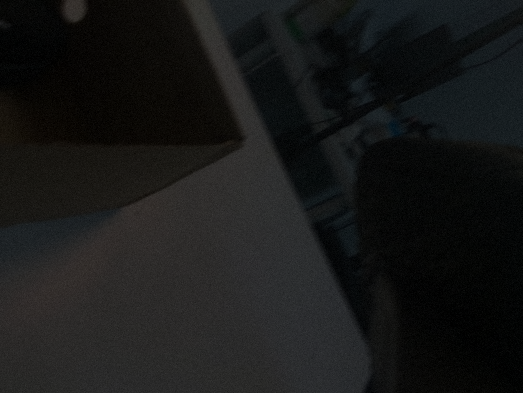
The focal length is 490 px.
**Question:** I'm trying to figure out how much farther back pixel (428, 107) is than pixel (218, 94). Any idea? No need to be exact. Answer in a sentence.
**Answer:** Subtracting the depth of pixel (218, 94) from that of pixel (428, 107) gives 196 cm.

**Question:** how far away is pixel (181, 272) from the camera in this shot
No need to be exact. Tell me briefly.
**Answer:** Measured from the camera, pixel (181, 272) is 45 cm away.

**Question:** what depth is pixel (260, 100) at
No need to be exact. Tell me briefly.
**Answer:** Judging by eye, pixel (260, 100) is 134 cm from the camera.

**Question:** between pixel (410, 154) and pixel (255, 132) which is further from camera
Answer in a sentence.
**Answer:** Given pixel (410, 154) and pixel (255, 132), the farther one from the lens is pixel (255, 132).

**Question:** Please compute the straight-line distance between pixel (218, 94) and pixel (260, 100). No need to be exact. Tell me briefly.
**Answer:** The estimated distance from pixel (260, 100) to pixel (218, 94) is 100 cm.

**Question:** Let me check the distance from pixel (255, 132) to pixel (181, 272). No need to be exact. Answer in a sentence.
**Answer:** Measured in 3D, the distance from pixel (255, 132) to pixel (181, 272) is 36 cm.

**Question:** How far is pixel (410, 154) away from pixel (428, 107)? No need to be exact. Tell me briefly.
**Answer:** Pixel (410, 154) and pixel (428, 107) sit about 237 cm from each other.

